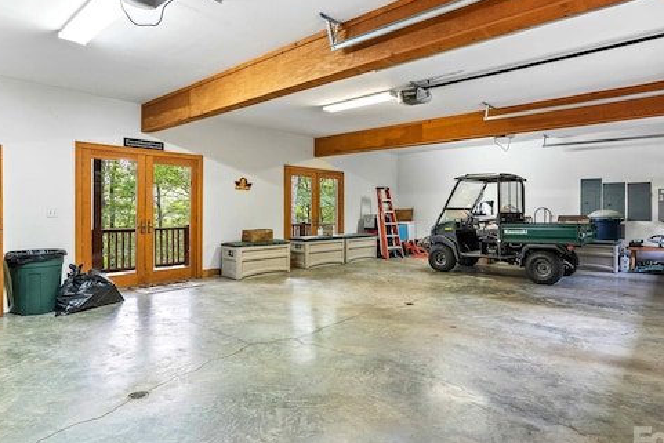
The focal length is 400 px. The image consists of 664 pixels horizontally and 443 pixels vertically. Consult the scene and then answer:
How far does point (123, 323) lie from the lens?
4.38 metres

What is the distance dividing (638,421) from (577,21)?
9.85ft

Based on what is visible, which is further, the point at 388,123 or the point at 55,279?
the point at 388,123

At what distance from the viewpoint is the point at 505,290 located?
19.9 ft

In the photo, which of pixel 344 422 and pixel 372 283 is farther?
pixel 372 283

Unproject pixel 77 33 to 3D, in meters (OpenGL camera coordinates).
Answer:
(-2.21, 1.64, -3.48)

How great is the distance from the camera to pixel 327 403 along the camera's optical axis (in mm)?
2610

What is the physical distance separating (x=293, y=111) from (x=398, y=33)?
3.60 metres

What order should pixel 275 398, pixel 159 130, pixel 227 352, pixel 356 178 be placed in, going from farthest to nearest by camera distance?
1. pixel 356 178
2. pixel 159 130
3. pixel 227 352
4. pixel 275 398

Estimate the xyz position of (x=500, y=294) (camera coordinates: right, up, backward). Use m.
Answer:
(2.43, -1.05, -5.80)

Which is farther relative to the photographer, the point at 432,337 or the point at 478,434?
the point at 432,337

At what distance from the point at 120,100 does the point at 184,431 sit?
5.33 meters

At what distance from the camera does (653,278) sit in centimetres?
726

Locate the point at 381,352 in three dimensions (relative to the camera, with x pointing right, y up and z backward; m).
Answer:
(0.43, -1.14, -3.52)

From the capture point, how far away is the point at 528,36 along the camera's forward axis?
360 cm

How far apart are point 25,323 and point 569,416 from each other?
514 centimetres

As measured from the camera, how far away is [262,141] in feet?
26.9

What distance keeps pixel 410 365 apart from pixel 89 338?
3.03m

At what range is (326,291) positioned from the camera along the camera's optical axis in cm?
609

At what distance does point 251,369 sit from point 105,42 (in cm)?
333

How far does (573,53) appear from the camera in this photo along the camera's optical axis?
400 cm

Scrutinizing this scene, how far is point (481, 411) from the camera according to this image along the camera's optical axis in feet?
8.22

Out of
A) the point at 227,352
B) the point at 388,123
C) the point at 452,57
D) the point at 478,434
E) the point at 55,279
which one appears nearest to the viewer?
the point at 478,434
